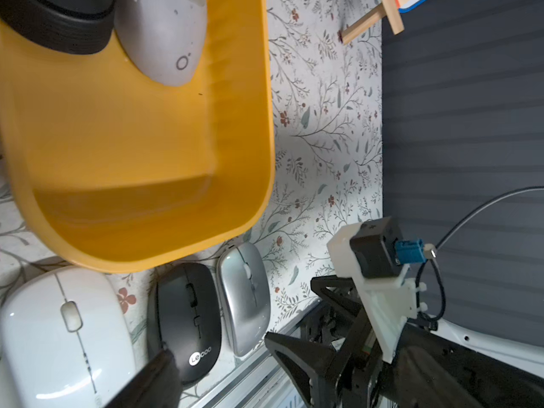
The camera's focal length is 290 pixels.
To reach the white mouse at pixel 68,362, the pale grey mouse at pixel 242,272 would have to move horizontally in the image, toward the left.
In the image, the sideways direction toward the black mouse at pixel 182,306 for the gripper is left.
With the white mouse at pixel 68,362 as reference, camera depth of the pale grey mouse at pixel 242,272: farther.
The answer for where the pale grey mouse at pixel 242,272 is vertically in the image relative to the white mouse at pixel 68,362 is up.
